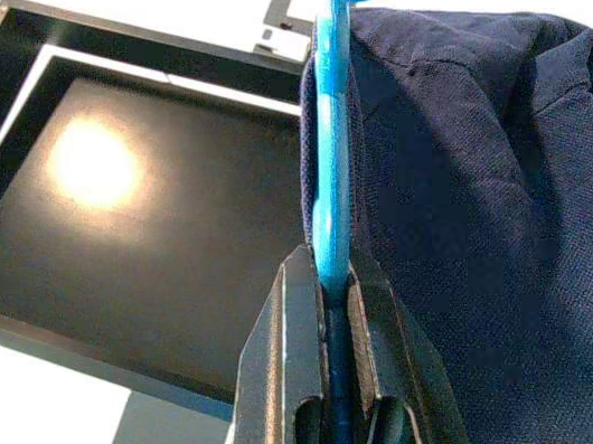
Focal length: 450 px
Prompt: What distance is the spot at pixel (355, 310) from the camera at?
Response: Approximately 8 centimeters

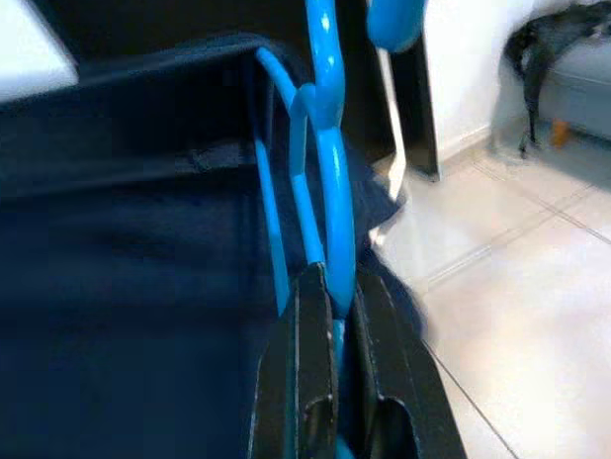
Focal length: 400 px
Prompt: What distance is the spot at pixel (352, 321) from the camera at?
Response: Approximately 8 centimeters

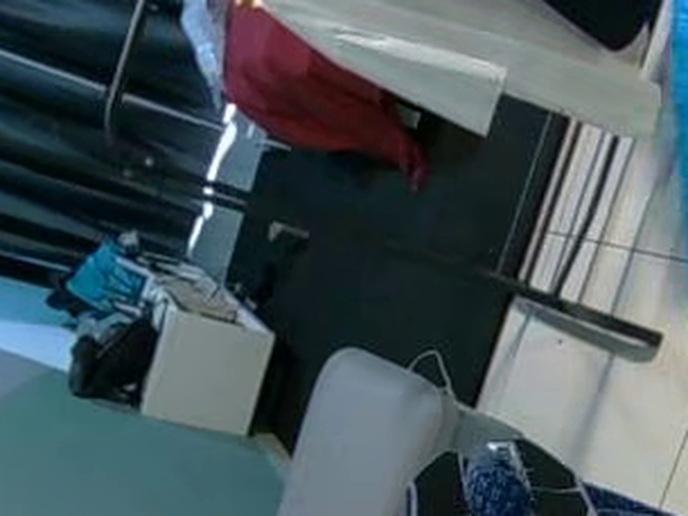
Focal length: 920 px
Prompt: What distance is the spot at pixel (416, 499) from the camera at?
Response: Approximately 9 centimeters

